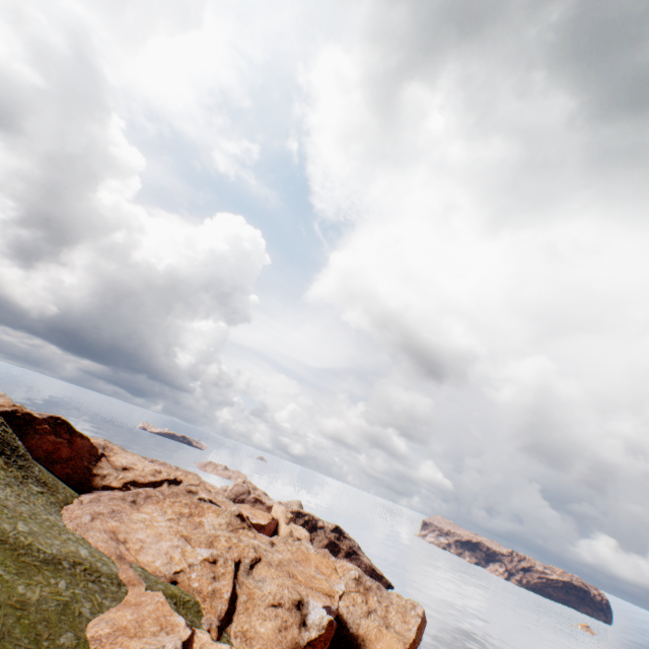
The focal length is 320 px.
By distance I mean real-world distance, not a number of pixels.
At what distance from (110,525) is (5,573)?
773 inches

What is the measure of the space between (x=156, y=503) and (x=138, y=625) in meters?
35.8

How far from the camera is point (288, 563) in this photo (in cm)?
4797

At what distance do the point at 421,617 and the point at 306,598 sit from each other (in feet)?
118

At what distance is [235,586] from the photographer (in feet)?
118

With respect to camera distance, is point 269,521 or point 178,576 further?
point 269,521

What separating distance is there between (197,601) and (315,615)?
12.6m

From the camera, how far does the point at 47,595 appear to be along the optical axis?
19141mm

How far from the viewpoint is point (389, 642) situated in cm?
4972

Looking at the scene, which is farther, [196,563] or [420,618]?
[420,618]

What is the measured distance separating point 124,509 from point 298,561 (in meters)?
26.2

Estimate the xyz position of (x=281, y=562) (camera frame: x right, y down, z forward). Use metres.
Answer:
(-6.29, 34.72, 47.38)

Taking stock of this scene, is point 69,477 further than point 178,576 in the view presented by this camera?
Yes

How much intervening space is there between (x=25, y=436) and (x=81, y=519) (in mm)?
22665

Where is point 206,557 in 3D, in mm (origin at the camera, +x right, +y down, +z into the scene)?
(-13561, 26715, 37250)

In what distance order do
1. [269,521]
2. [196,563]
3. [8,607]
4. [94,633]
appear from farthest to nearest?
1. [269,521]
2. [196,563]
3. [94,633]
4. [8,607]

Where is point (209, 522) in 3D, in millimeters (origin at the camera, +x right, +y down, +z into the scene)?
(-19419, 33449, 54750)

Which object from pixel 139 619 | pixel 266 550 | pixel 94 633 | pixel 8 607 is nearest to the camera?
pixel 8 607

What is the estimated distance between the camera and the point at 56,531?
92.8 feet

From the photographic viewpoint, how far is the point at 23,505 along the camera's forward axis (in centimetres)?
3027

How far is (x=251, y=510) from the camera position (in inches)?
3140

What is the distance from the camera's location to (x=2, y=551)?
20.3 m

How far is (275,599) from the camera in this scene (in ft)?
115
